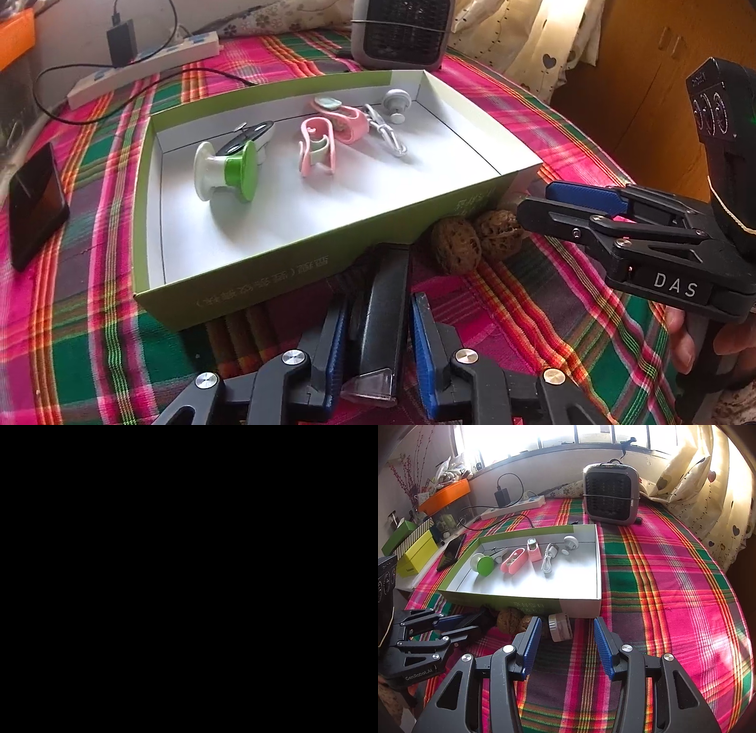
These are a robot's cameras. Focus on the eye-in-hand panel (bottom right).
<question>The small round jar near x=560, y=626 is how far from the camera? Measure in centimeters.</question>
<answer>12.8 centimeters.</answer>
<question>The white knob near x=570, y=544 is how far from the camera? Measure in centimeters.</question>
<answer>22.0 centimeters.</answer>
<question>The plaid cloth near x=673, y=591 is how far from the camera? Measure in centimeters.</question>
<answer>15.7 centimeters.</answer>
